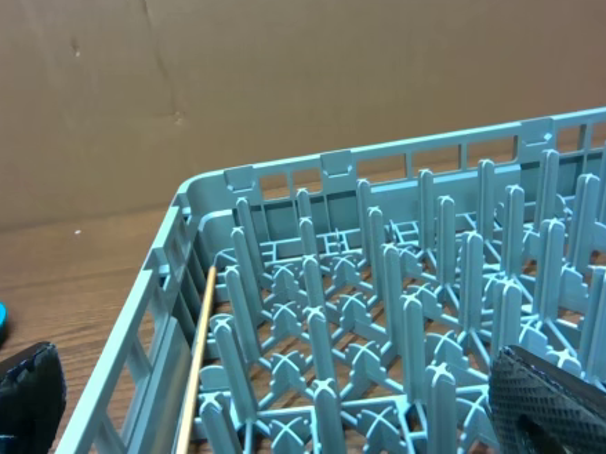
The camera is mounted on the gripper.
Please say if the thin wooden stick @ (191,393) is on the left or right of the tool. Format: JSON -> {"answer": "left"}
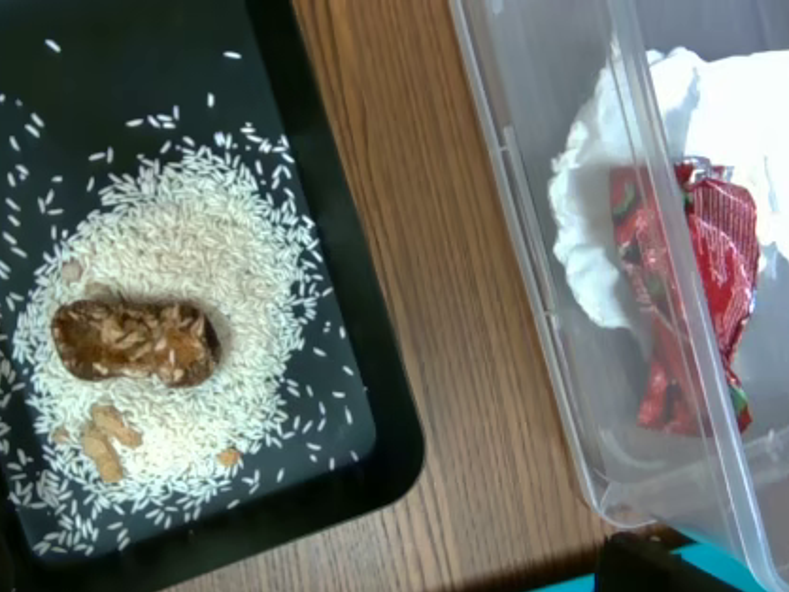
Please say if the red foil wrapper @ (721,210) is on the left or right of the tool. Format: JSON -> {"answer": "right"}
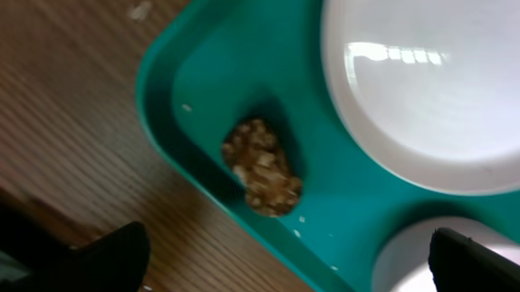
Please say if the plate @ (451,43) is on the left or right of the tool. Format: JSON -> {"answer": "right"}
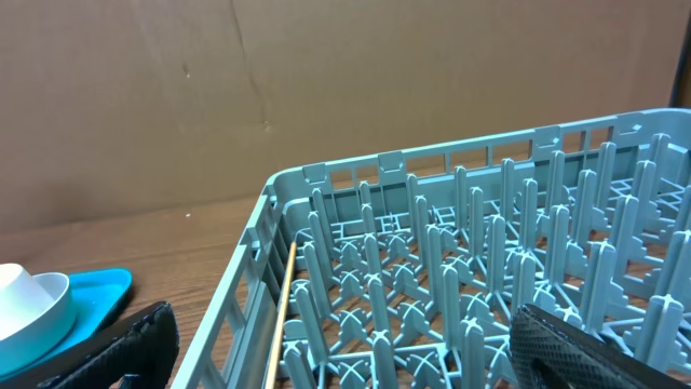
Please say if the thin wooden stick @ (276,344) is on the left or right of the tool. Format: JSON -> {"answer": "left"}
